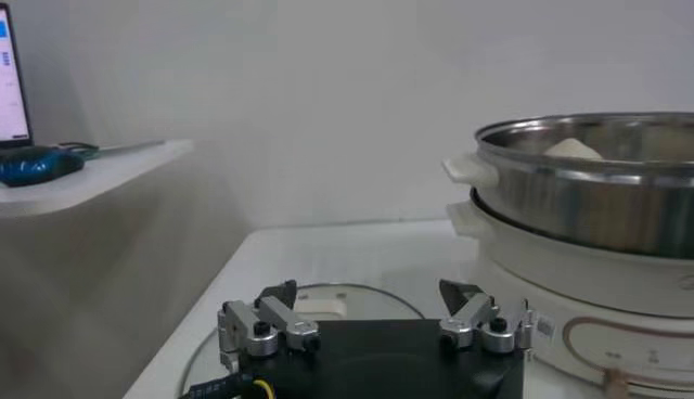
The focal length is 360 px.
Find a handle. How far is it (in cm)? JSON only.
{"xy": [468, 170], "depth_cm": 36.8}
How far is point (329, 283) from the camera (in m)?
0.544
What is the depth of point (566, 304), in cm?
32.0
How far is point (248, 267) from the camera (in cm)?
61.7
